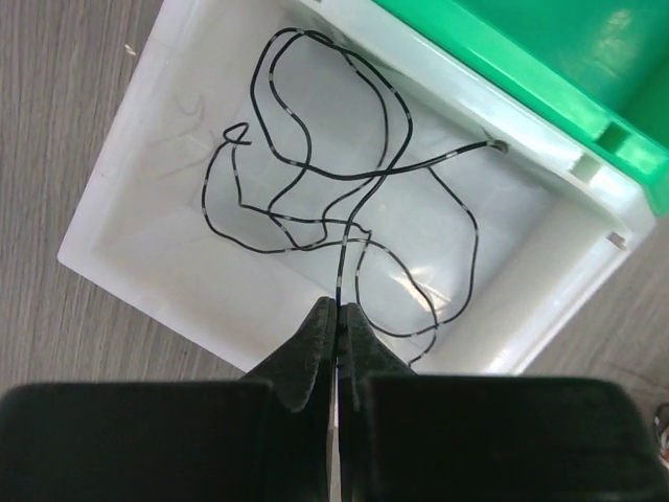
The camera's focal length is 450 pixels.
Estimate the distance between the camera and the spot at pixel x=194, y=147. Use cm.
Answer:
18.2
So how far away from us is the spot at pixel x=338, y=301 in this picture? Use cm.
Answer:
22.4
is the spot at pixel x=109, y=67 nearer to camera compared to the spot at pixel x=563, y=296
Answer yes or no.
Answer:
no
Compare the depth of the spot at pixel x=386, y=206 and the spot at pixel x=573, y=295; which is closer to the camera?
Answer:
spot at pixel x=573, y=295
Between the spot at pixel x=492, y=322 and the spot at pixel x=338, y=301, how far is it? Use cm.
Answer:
7.4
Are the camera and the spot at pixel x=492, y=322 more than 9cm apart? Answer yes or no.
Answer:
yes
